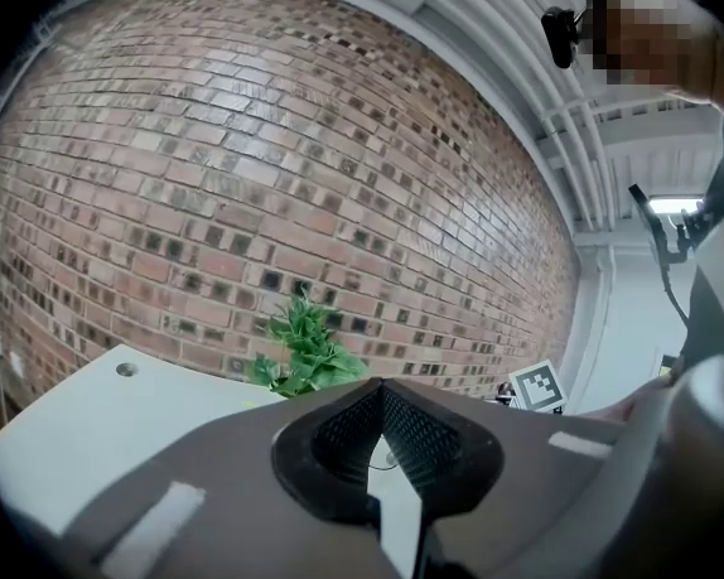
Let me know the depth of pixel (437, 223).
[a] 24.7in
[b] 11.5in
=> a
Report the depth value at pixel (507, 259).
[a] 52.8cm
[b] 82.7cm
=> b
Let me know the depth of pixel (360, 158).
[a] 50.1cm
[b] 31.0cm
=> a
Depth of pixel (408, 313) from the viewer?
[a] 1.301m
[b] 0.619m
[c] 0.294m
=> b
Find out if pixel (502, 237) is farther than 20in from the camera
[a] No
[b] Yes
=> b
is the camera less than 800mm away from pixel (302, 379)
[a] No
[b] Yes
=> b
